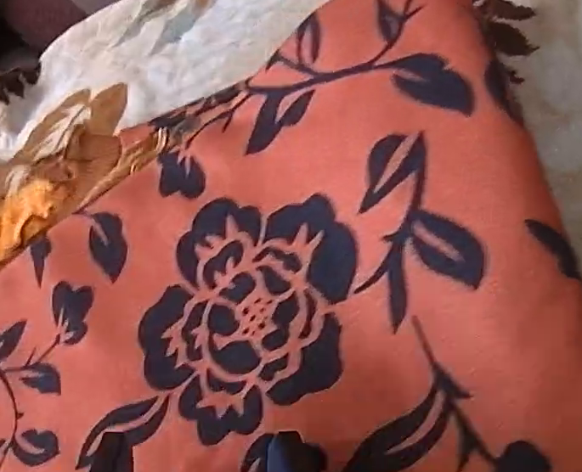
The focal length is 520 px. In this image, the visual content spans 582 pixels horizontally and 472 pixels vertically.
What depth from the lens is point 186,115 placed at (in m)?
0.242

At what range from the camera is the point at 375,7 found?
0.156m

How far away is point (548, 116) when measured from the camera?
16.9cm

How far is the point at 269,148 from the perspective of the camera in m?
0.173

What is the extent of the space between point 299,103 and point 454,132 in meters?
0.061

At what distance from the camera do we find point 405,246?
0.413 ft

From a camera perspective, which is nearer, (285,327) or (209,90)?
(285,327)

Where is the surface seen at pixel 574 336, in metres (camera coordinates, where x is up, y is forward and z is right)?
(-0.018, 0.096, 0.060)

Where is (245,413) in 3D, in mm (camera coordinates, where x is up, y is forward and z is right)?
(-49, 138, -12)

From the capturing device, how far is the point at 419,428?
0.354 feet

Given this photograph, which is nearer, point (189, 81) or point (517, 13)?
point (517, 13)

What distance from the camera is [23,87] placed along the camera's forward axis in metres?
0.396

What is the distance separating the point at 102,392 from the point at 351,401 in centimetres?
8.6

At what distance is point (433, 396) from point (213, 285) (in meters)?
0.080

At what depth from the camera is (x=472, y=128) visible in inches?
4.83

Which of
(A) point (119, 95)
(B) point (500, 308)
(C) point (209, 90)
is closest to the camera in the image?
(B) point (500, 308)

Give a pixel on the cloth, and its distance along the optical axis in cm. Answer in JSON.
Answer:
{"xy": [251, 253], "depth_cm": 16.0}

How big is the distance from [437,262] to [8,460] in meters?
0.165
